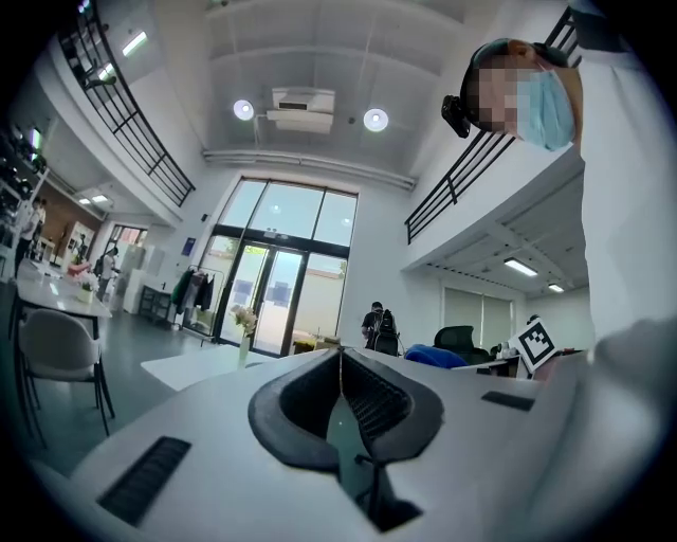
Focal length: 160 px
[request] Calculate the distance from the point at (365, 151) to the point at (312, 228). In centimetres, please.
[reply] Roughly 275 cm.
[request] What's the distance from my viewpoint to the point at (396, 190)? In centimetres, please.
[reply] About 411 cm.
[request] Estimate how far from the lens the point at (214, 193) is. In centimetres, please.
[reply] It's about 337 cm away.
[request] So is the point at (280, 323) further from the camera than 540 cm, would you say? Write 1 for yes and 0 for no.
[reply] 0
